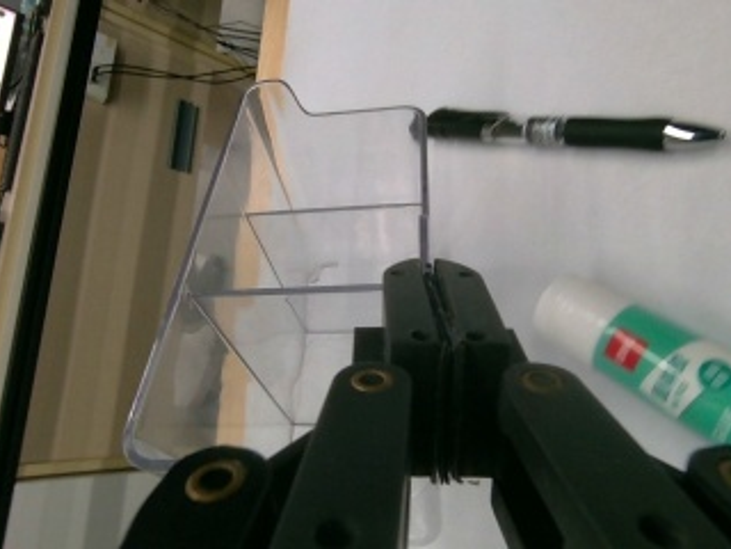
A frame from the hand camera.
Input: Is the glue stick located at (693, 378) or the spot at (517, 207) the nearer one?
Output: glue stick located at (693, 378)
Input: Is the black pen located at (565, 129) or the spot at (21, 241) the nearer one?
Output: black pen located at (565, 129)
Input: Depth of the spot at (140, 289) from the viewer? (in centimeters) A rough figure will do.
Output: 136
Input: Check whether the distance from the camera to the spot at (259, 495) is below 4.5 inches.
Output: Yes.
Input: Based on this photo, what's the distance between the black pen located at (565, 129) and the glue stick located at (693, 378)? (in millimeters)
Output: 105
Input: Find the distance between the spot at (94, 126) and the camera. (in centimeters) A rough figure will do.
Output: 132
